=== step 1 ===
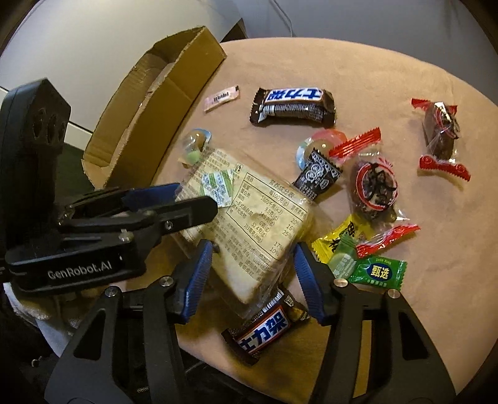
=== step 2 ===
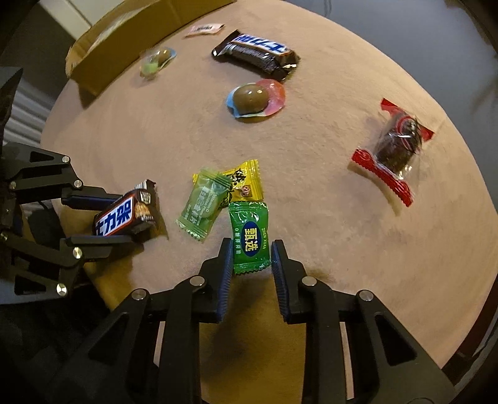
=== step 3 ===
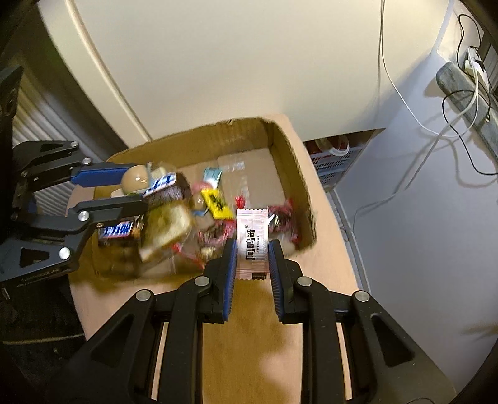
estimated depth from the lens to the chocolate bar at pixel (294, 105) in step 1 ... 5.9 inches
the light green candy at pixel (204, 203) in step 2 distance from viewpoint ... 4.9 inches
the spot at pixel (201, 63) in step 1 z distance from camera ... 7.9 inches
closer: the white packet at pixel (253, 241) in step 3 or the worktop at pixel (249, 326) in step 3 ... the white packet
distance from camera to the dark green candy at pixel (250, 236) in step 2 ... 4.6 inches
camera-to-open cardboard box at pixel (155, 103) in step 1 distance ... 6.9 inches
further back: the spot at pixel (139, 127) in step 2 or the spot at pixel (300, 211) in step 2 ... the spot at pixel (139, 127) in step 2
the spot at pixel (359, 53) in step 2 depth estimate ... 5.5 inches
